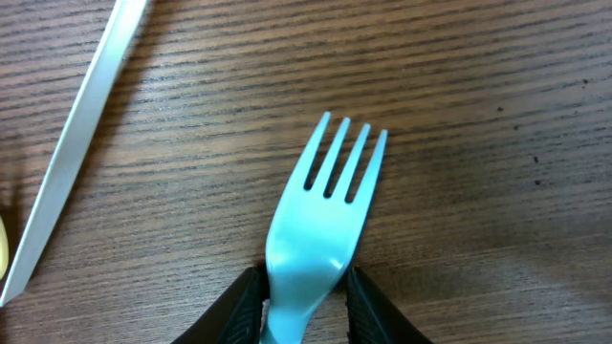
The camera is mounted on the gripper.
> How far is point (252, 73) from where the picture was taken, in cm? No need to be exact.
9 cm
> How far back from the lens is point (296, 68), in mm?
87 mm
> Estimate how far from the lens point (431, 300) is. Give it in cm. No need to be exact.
10 cm
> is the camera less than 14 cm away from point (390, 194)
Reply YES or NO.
YES
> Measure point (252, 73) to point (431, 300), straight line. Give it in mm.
89 mm
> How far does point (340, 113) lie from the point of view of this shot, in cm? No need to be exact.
9 cm
